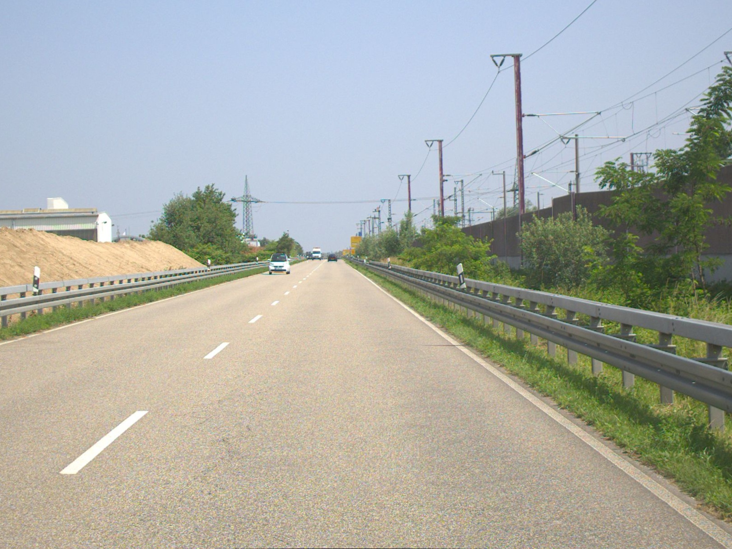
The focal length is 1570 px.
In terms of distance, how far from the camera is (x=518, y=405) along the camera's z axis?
15.7 m

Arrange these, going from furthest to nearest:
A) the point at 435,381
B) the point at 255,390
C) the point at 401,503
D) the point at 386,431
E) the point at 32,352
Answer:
the point at 32,352 → the point at 435,381 → the point at 255,390 → the point at 386,431 → the point at 401,503

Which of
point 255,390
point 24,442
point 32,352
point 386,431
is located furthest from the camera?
point 32,352

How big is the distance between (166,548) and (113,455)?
143 inches

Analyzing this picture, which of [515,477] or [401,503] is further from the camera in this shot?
[515,477]

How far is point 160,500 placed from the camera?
9.60 m

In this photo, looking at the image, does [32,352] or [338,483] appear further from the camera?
[32,352]

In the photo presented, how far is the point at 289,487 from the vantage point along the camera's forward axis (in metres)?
10.3

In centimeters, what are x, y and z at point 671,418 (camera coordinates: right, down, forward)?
(270, 127, 1390)

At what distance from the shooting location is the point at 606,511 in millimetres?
9387

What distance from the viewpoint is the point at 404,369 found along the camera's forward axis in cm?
2050

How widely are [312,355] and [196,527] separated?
14.4m

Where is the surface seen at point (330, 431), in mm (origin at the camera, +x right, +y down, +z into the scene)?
(-308, 1334, 13444)

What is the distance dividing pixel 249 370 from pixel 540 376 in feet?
12.5

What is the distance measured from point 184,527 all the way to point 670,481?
3564mm

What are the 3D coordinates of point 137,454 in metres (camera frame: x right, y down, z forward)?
(-1.73, 1.35, 11.79)

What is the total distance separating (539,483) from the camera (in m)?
10.4

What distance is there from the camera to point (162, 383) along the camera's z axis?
710 inches

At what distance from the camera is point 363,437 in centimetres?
1303

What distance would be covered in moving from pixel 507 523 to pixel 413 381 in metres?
9.50

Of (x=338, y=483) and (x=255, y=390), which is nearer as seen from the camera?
(x=338, y=483)

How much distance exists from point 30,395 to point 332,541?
9204mm

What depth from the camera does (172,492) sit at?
992cm
